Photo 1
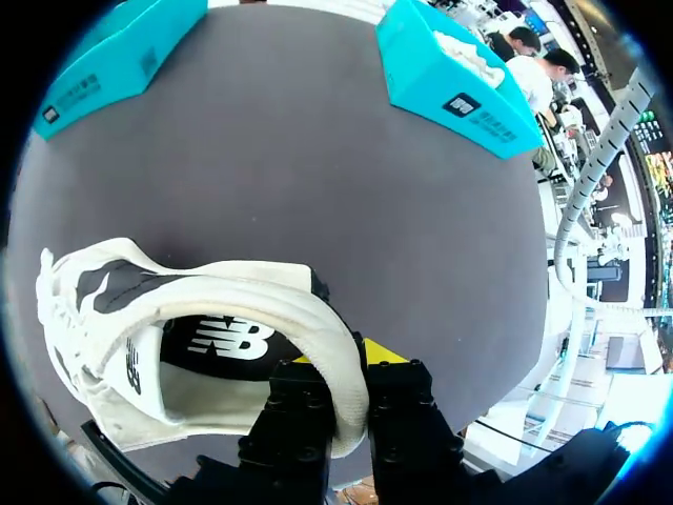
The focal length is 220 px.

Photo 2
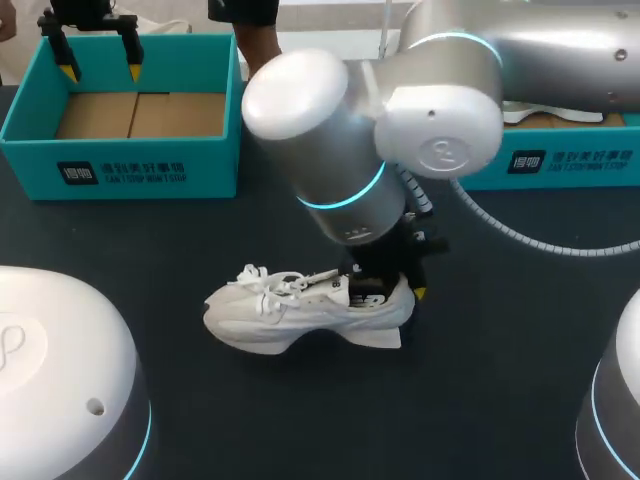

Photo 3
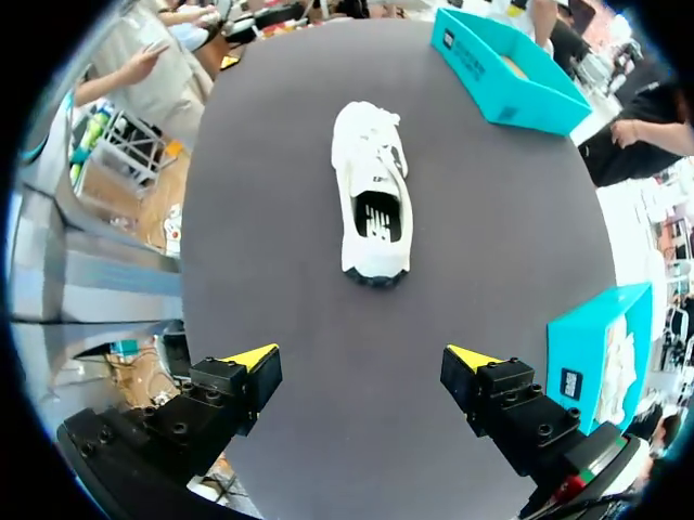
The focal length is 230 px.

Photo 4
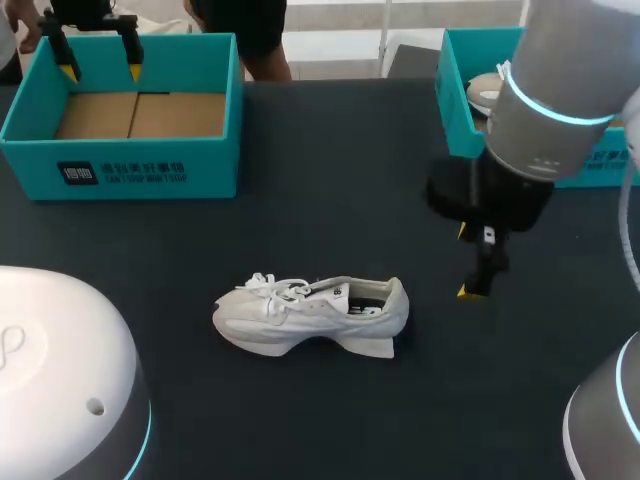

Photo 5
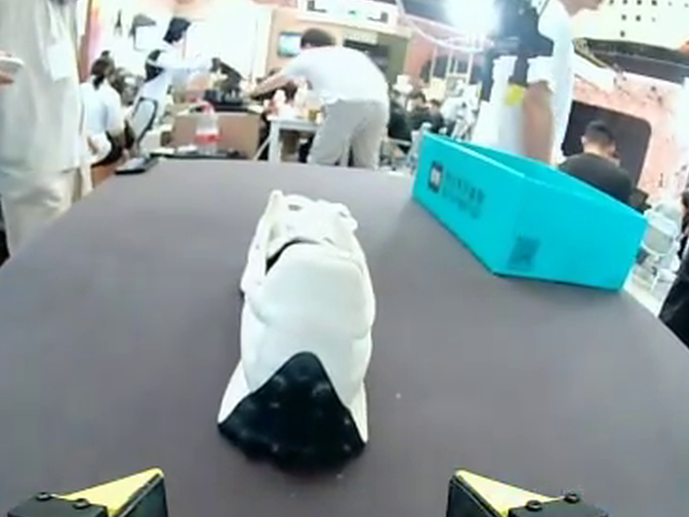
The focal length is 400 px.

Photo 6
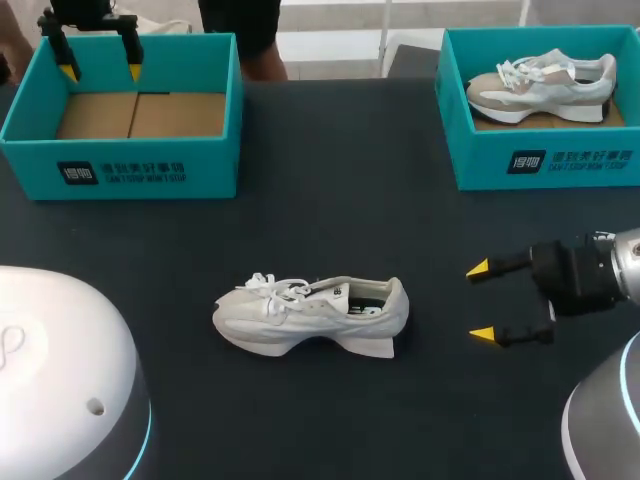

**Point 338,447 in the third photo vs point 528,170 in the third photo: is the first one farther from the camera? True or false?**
false

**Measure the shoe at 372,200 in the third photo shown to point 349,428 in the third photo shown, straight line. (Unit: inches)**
It comes to 13.0 inches.

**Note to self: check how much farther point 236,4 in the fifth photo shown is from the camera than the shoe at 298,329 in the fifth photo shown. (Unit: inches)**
Around 197.5 inches, I think.

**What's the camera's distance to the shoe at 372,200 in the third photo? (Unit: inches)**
About 9.9 inches from the camera.

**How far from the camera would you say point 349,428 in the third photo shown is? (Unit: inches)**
It's 11.4 inches away.

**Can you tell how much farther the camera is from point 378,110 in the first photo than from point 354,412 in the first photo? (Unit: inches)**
My estimate is 8.6 inches.

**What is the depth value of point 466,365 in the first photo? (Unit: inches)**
About 13.4 inches.

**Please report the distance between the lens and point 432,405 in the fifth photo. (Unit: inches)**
The camera is 10.6 inches from point 432,405 in the fifth photo.

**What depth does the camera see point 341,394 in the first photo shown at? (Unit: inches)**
Somewhere near 2.8 inches.

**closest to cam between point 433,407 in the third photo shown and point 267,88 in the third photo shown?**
point 433,407 in the third photo shown

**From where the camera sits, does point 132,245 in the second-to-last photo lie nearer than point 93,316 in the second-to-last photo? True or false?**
false

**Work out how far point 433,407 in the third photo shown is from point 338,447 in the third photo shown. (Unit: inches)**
That's roughly 6.6 inches.

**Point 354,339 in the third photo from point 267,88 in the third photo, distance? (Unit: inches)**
About 22.3 inches apart.

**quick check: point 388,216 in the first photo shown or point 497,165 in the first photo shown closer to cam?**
It's point 388,216 in the first photo shown.

